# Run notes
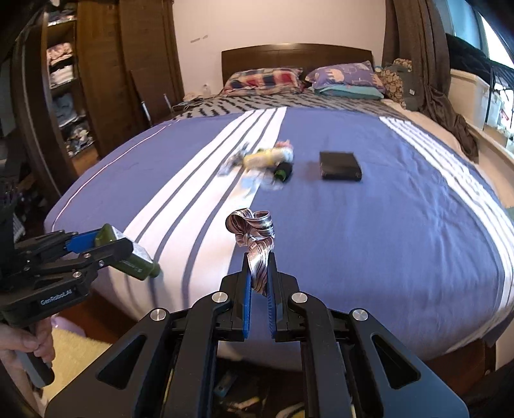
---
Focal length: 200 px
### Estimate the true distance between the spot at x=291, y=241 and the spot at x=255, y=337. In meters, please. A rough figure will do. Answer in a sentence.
The direct distance between the spot at x=291, y=241 and the spot at x=255, y=337 works out to 0.12m.

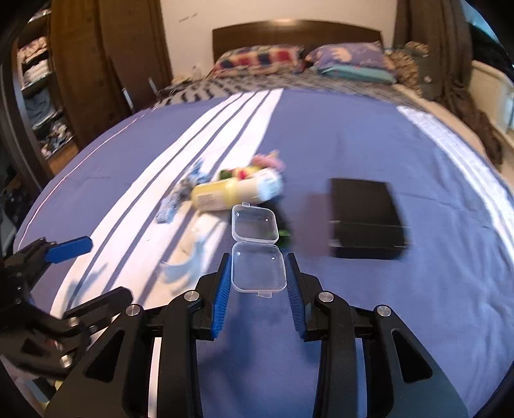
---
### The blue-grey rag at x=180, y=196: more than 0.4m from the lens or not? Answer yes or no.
No

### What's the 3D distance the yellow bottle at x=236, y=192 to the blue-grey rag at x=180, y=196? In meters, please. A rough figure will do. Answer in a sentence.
The real-world distance between the yellow bottle at x=236, y=192 and the blue-grey rag at x=180, y=196 is approximately 0.08m.

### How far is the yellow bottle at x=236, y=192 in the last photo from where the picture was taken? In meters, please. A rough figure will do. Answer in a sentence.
The yellow bottle at x=236, y=192 in the last photo is at a depth of 0.19m.

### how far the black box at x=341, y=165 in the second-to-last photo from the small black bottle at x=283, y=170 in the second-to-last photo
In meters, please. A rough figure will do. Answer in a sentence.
The straight-line distance between the black box at x=341, y=165 in the second-to-last photo and the small black bottle at x=283, y=170 in the second-to-last photo is 0.10m.

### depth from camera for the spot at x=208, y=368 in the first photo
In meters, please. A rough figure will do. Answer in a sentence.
The depth of the spot at x=208, y=368 in the first photo is 0.04m.

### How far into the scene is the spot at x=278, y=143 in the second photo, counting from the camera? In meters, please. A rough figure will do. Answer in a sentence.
The spot at x=278, y=143 in the second photo lies at roughly 0.32m from the camera.

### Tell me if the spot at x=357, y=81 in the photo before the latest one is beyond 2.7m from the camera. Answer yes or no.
No

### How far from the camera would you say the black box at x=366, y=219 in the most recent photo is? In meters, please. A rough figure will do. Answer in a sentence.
Relative to the camera, the black box at x=366, y=219 in the most recent photo sits at a depth of 0.15m.

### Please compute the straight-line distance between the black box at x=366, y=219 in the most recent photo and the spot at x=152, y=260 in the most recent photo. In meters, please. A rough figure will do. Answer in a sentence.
Measured in 3D, the distance from the black box at x=366, y=219 in the most recent photo to the spot at x=152, y=260 in the most recent photo is 0.20m.

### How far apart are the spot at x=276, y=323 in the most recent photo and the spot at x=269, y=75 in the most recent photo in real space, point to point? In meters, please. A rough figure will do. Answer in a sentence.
The spot at x=276, y=323 in the most recent photo and the spot at x=269, y=75 in the most recent photo sit about 1.33m from each other.

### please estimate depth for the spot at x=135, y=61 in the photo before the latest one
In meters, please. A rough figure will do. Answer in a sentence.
The estimated depth of the spot at x=135, y=61 in the photo before the latest one from the camera is 1.14m.

